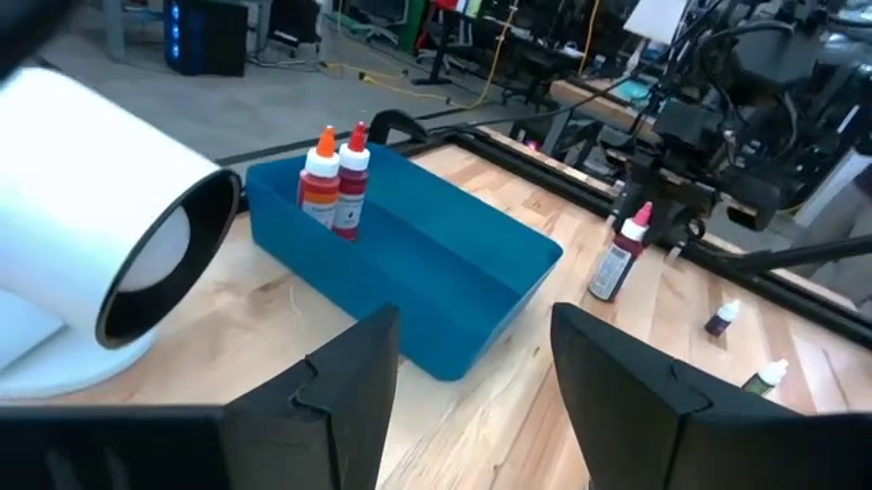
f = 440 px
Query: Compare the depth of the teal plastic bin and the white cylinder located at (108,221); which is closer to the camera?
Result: white cylinder
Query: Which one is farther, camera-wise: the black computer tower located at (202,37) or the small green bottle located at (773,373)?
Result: black computer tower
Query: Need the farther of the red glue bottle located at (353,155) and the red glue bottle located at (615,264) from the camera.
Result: red glue bottle located at (615,264)
